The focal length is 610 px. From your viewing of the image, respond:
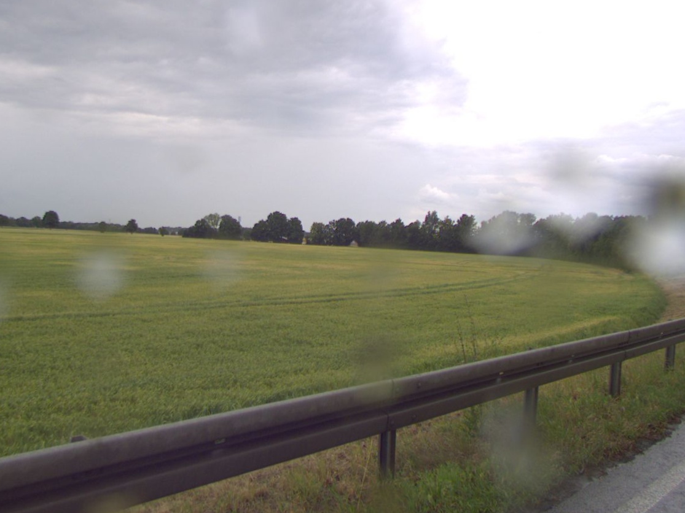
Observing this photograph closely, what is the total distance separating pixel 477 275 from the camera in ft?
212

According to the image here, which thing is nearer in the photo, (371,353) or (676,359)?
(676,359)

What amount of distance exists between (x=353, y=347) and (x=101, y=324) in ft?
25.6

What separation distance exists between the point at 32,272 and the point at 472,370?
31.5 m

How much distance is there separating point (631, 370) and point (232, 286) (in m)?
29.2

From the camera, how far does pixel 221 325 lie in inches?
756

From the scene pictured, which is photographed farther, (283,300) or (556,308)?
(556,308)

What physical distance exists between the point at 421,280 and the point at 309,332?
34.0 m

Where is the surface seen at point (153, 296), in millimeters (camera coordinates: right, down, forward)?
(-8841, 1813, 27699)

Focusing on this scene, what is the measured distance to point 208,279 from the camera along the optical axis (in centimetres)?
4049

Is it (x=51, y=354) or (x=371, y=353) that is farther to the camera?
(x=371, y=353)

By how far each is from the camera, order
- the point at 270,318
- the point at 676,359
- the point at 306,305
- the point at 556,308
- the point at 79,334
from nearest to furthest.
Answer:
the point at 676,359
the point at 79,334
the point at 270,318
the point at 306,305
the point at 556,308

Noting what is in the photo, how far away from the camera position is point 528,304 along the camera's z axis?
3583 cm

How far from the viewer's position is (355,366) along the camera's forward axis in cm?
1414

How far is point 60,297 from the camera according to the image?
2469 centimetres

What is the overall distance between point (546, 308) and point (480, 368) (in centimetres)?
1895

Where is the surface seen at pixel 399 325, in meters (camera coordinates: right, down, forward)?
(2.05, 2.45, 23.05)

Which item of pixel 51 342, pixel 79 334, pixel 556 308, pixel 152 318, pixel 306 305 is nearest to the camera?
pixel 51 342

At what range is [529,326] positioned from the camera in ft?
78.9

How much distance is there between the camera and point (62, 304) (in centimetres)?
2263

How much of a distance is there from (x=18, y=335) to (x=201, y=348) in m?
5.03

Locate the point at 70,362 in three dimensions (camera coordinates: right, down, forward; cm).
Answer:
(-580, 219, 1235)

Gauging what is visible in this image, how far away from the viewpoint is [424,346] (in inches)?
689
